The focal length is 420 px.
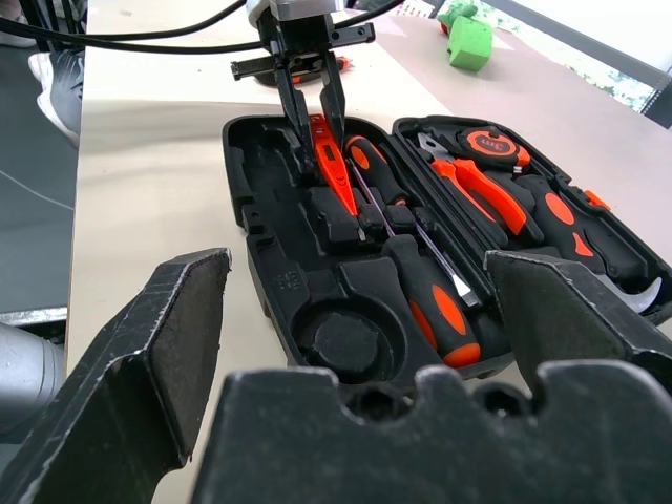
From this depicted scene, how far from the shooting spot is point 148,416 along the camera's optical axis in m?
0.061

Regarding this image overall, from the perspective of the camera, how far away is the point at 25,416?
0.362m

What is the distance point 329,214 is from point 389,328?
3.59 inches

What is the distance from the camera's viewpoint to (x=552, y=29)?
80.7cm

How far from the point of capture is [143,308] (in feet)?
0.212

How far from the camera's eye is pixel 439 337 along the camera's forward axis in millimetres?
220

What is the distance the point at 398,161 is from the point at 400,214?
0.075 m

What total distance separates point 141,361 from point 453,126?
0.402m

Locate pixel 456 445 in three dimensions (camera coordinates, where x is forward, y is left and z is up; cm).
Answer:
(4.1, -1.3, -2.0)

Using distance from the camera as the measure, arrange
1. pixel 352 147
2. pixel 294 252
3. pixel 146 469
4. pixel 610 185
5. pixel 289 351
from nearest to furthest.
pixel 146 469
pixel 289 351
pixel 294 252
pixel 352 147
pixel 610 185

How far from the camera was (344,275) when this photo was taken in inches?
9.17

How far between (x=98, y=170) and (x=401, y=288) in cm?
22.7

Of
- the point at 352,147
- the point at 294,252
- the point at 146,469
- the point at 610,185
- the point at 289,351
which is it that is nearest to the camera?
the point at 146,469

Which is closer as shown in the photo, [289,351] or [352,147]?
[289,351]

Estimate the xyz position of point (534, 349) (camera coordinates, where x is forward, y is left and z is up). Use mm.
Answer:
(79, -39, -19)

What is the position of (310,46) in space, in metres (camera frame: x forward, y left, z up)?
(0.288, 0.015, 0.143)

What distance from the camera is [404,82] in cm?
54.1

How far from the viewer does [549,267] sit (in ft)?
0.246

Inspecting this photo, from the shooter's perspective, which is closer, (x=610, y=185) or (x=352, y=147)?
(x=352, y=147)

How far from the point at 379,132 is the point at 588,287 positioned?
0.310m

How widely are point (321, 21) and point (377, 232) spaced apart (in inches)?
5.94

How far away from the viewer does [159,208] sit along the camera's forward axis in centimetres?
27.6

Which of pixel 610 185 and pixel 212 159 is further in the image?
pixel 610 185
